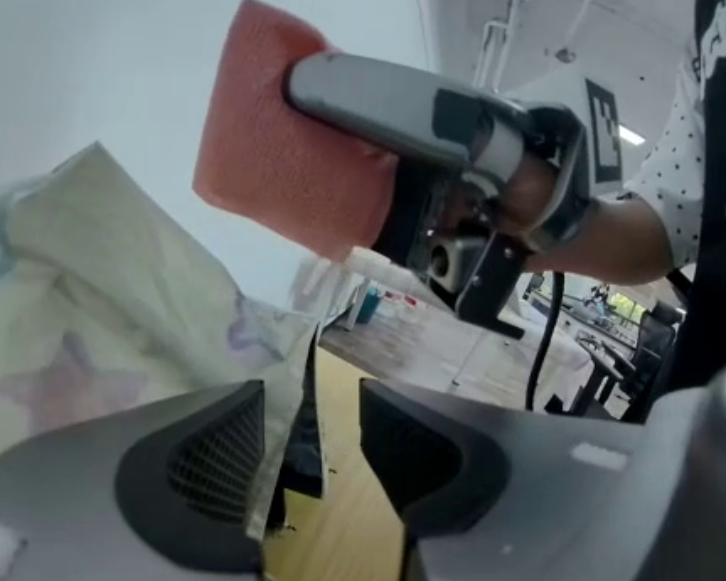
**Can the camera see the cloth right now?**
yep

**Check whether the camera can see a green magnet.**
nope

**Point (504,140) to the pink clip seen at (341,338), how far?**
not in the image

